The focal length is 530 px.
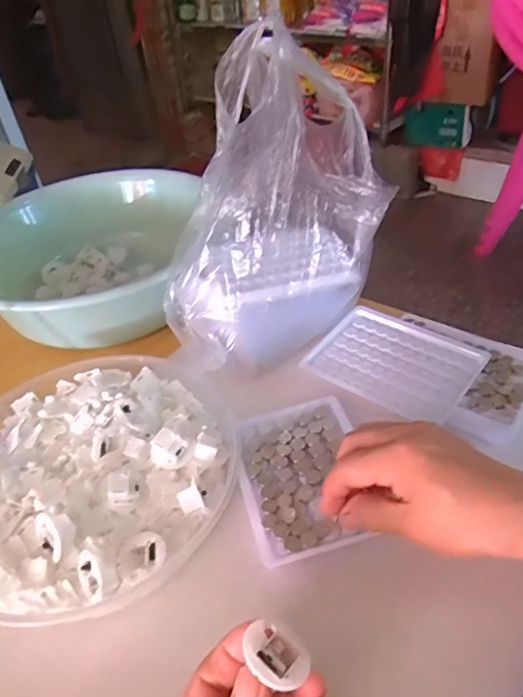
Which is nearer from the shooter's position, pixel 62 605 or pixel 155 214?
pixel 62 605

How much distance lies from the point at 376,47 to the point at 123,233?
2.01m

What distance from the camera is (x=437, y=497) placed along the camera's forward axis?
29.0cm

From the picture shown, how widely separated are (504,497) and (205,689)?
18.0 cm

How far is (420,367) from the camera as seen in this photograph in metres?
0.44

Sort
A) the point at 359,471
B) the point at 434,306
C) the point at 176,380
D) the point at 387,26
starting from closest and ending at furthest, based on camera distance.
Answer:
the point at 359,471 < the point at 176,380 < the point at 434,306 < the point at 387,26

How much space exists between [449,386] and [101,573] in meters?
0.29

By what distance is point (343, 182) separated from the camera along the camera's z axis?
15.63 inches

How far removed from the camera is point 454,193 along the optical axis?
2410 mm

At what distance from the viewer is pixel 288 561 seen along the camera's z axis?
0.34 metres

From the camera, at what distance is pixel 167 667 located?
30.8 centimetres

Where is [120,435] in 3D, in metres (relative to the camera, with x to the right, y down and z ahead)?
(-0.107, 0.065, 0.401)

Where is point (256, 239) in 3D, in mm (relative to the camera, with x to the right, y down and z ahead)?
(-4, -83, 406)

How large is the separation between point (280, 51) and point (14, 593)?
1.339ft

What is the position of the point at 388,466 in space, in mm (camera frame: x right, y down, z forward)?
(73, 68, 305)

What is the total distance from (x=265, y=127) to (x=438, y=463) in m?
0.26

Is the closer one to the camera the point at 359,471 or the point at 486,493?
the point at 486,493

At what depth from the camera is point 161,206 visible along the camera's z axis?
27.24 inches

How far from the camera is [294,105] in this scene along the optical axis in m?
0.38

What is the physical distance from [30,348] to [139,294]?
0.16 m

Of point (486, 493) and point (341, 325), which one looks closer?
point (486, 493)

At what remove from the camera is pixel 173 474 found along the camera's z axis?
1.261 feet

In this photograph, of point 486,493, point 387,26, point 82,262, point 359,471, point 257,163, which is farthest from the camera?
point 387,26
